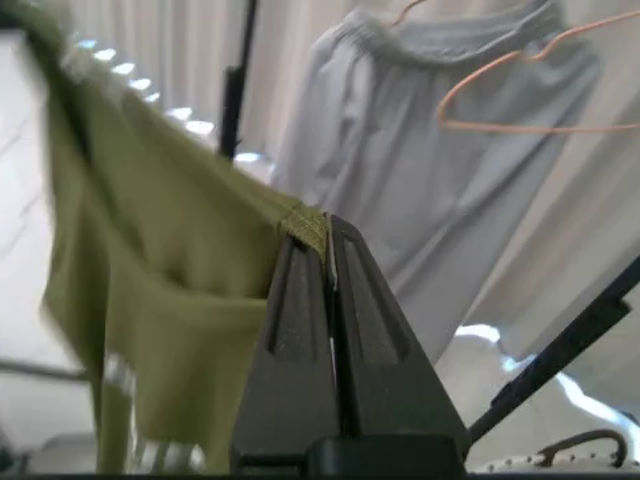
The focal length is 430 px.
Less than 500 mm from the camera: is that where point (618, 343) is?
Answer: no
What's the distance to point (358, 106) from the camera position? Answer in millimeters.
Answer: 527 mm
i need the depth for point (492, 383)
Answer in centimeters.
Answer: 132.1 cm
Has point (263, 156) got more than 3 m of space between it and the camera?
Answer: no
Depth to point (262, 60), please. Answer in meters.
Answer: 1.624 m
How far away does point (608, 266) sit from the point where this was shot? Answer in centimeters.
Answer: 112.9 cm
